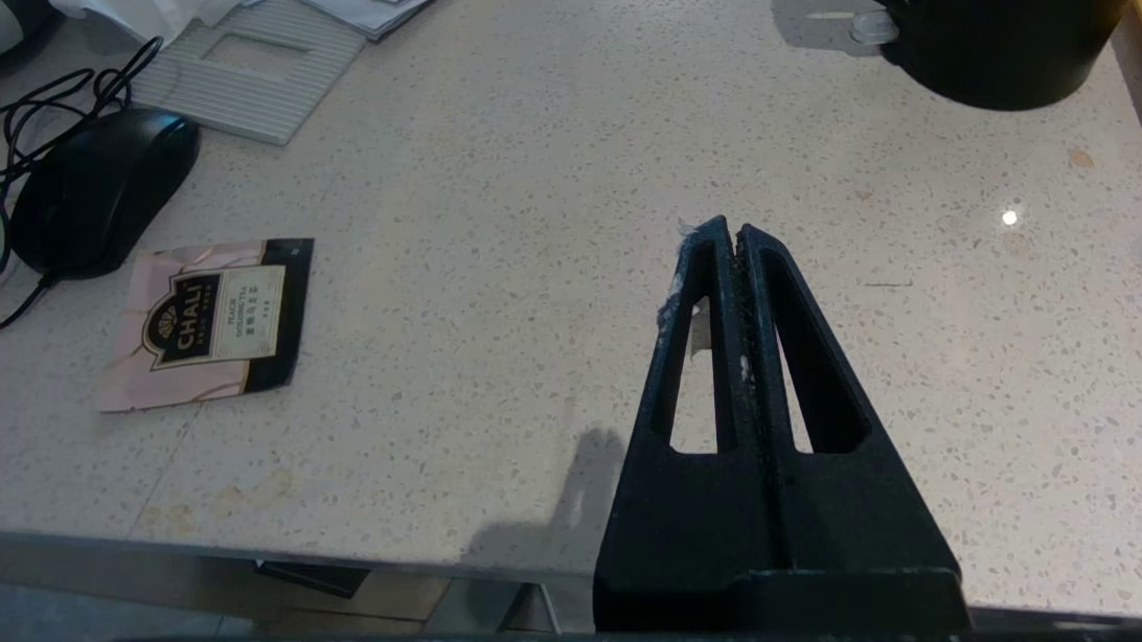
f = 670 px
<question>To bring the computer mouse to the middle of the view, should the image content be dragged left or right?
1: right 2: left</question>
<answer>1</answer>
<question>Which way should the camera pan to push the computer mouse out of the frame as quickly as possible: left or right?
1: right 2: left</question>
<answer>1</answer>
